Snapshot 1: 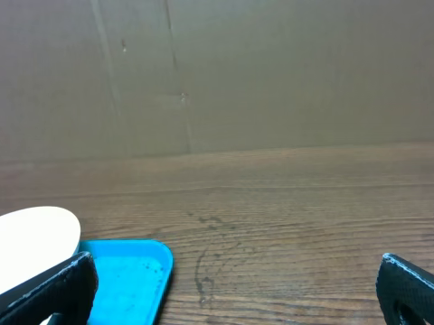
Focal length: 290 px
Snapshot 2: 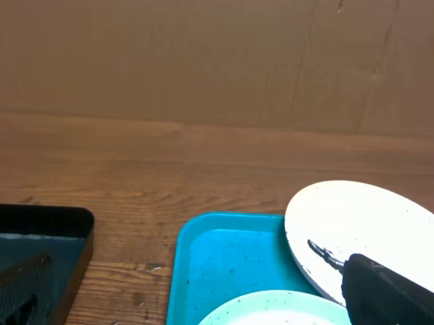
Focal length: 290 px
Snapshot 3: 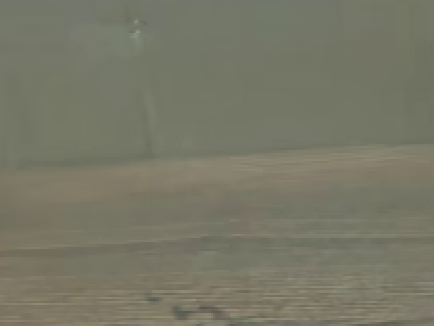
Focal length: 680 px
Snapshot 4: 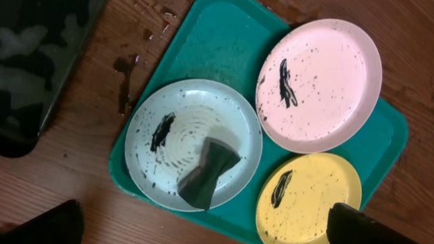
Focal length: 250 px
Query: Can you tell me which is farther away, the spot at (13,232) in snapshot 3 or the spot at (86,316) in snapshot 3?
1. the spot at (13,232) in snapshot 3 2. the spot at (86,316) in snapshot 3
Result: 1
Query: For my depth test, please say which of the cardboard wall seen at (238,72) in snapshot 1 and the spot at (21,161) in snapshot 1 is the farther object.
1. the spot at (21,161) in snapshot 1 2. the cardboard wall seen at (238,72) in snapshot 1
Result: 1
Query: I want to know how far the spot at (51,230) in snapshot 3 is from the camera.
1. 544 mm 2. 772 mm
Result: 1
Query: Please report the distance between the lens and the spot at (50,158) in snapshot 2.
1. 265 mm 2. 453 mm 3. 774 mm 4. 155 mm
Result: 2
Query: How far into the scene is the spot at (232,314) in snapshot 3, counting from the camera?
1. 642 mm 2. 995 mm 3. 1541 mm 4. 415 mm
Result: 4
